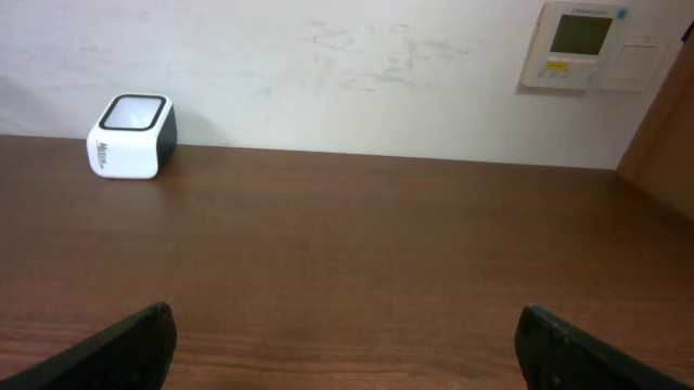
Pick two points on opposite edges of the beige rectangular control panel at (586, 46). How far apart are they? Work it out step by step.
Actual span ≈ 14.0 cm
Opposite edges: (532, 42), (616, 49)
Apparent span = √((616 - 532)² + (49 - 42)²) = 84 px
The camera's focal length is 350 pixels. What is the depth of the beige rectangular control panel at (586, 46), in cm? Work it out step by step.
Depth = focal length × actual span / apparent span = 350 × 14.0 / 84 = 58.3 cm
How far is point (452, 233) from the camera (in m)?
0.437
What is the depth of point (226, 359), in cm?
26.7
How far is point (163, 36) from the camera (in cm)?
52.8
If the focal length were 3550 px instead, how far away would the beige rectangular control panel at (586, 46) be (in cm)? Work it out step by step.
Depth = focal length × actual span / apparent span = 3550 × 14.0 / 84 = 591.7 cm
